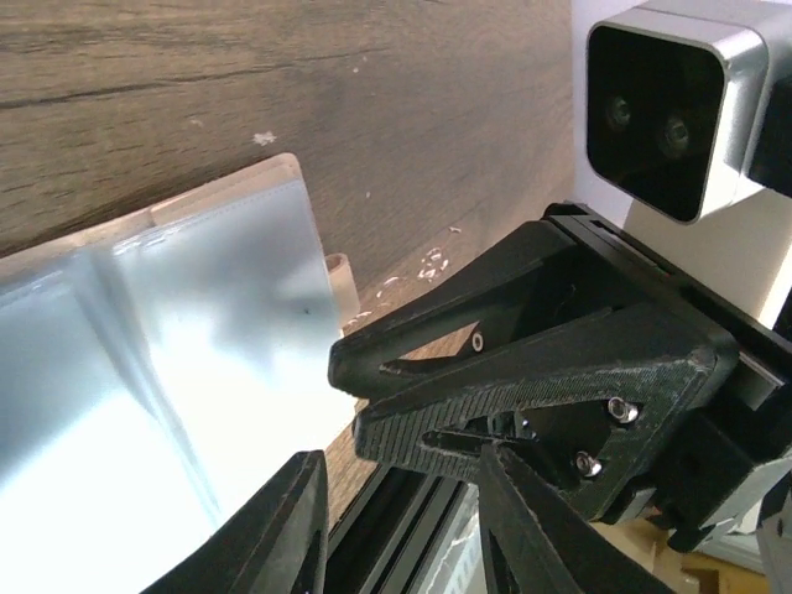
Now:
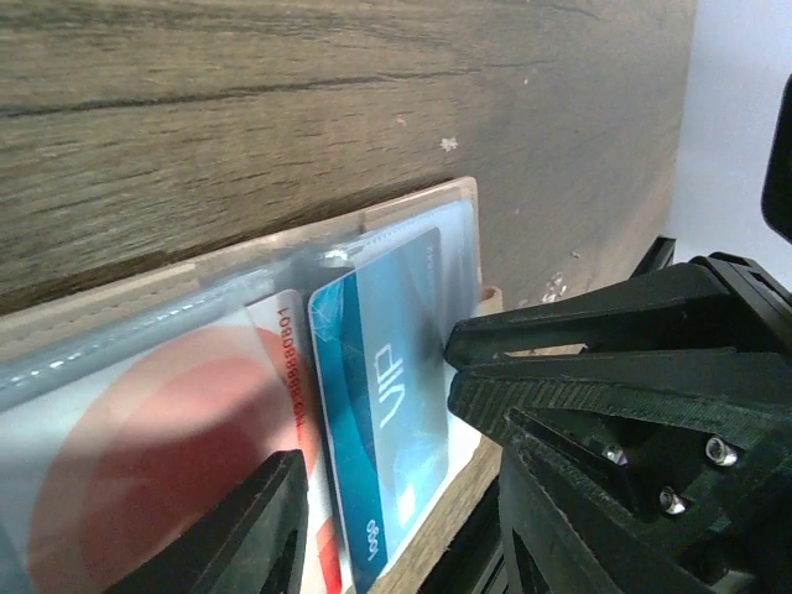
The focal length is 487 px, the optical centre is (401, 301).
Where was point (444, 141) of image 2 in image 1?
[258, 136]
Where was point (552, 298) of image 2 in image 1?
[431, 275]
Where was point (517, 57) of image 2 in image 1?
[340, 48]
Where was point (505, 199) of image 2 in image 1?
[349, 185]
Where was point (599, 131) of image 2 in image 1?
[464, 110]
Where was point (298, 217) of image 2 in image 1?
[78, 223]
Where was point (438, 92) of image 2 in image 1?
[240, 90]
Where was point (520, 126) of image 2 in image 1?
[356, 114]
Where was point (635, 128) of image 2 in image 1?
[512, 102]
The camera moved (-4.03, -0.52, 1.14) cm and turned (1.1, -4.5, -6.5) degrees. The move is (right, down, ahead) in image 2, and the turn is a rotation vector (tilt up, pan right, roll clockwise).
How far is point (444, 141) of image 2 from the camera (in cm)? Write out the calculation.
Same point in image 1: (258, 136)
Lens distortion: small
Corrected for the turn = (258, 136) rotated by (-1.1, 4.5, 6.5) degrees = (318, 137)
Shift in x = 318 − 444 = -126 px
Pixels from centre = 318 − 401 = -83 px
Depth = (focal length × move right − pixels from centre × move ahead) ÷ shift = (487 × (-4.03) − (-83) × 1.14) ÷ (-126) = (-1962.61 − (-94.62)) ÷ (-126) = -1867.99 ÷ (-126) = 14.8 cm
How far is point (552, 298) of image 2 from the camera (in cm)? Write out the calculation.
Same point in image 1: (431, 275)
Lens distortion: small
Corrected for the turn = (431, 275) rotated by (-1.1, 4.5, 6.5) degrees = (472, 290)
Shift in x = 472 − 552 = -80 px
Pixels from centre = 472 − 401 = 71 px
Depth = (focal length × move right − pixels from centre × move ahead) ÷ shift = (487 × (-4.03) − 71 × 1.14) ÷ (-80) = (-1962.61 − 80.94) ÷ (-80) = -2043.55 ÷ (-80) = 25.5 cm
